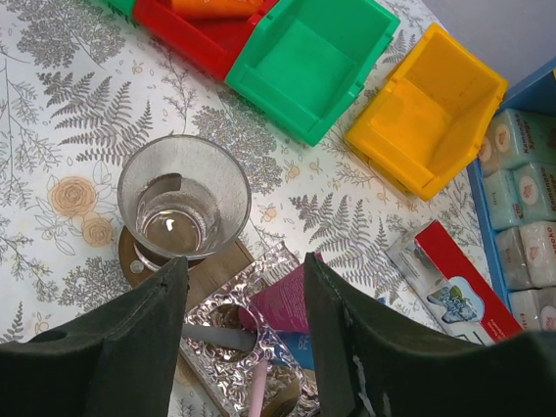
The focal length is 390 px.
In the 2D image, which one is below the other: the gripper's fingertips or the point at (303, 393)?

In the 2D image, the point at (303, 393) is below the gripper's fingertips.

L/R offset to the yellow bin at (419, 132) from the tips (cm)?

From here, 22.0 centimeters right.

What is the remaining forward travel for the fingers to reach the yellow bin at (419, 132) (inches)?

12.6 inches or so.

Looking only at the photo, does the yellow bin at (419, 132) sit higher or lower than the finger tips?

In the photo, the yellow bin at (419, 132) appears higher than the finger tips.

